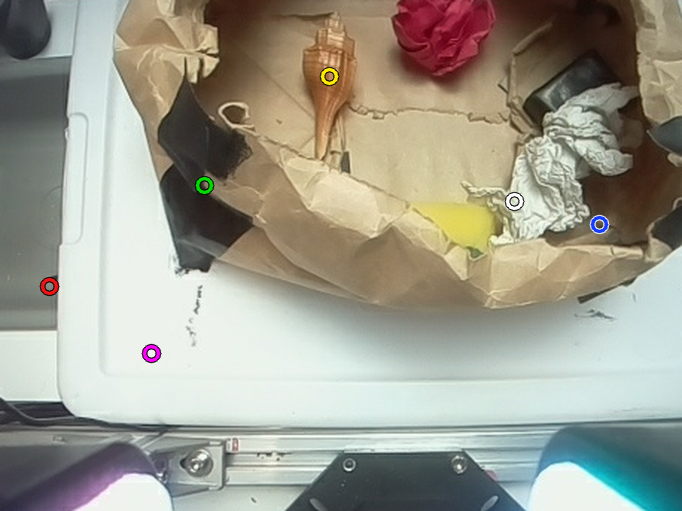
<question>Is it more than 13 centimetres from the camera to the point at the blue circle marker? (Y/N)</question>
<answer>Y</answer>
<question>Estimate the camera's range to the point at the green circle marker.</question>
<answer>20.6 centimetres</answer>
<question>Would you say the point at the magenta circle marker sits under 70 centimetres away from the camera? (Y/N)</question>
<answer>Y</answer>
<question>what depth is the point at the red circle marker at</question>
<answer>30.6 centimetres</answer>
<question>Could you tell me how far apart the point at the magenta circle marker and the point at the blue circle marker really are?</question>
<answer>27.2 centimetres</answer>
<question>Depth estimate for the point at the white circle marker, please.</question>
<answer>26.7 centimetres</answer>
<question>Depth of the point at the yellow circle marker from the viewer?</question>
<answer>29.1 centimetres</answer>
